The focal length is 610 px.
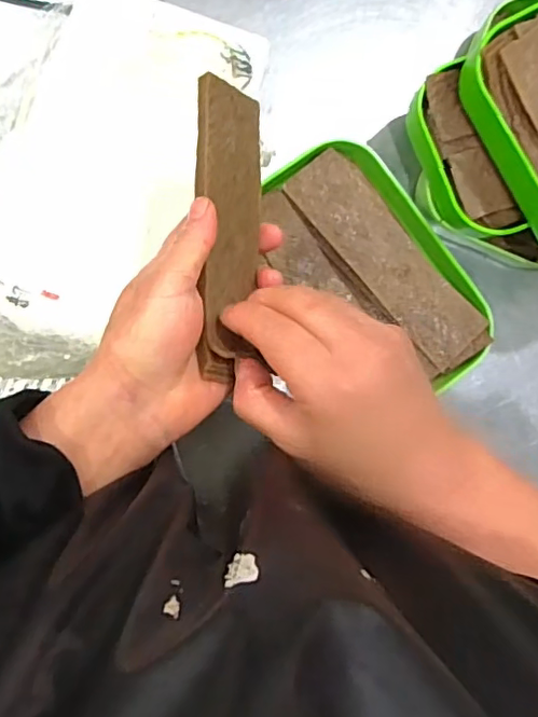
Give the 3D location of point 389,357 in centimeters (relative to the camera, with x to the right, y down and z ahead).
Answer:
(5.2, -0.2, 26.9)

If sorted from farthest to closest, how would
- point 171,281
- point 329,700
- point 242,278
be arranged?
point 242,278 → point 171,281 → point 329,700

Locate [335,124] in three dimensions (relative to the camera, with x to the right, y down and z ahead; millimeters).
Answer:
(52, -181, 450)

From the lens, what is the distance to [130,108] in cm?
41.5

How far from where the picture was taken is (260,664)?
0.543ft

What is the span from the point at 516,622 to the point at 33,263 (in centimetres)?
35.8

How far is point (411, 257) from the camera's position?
1.421ft

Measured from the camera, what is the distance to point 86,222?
0.431 meters

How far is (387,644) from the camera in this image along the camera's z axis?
18.5 centimetres

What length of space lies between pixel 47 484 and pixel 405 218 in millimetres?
299

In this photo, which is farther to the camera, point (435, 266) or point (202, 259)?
point (435, 266)

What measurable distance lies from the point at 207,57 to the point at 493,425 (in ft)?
1.144

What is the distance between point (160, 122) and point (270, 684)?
367 mm

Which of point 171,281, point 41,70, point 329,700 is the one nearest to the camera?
point 329,700

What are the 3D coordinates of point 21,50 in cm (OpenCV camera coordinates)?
(-18.3, -22.7, 41.1)

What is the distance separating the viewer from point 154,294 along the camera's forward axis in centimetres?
27.4

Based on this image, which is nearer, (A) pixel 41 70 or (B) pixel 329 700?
(B) pixel 329 700

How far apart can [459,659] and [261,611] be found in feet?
0.257

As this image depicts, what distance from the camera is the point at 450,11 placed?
0.451 m

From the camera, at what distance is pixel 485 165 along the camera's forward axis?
1.307 feet

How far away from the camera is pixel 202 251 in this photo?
291 millimetres

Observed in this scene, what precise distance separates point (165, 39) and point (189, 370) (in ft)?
0.881

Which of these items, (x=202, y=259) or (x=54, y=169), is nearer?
(x=202, y=259)
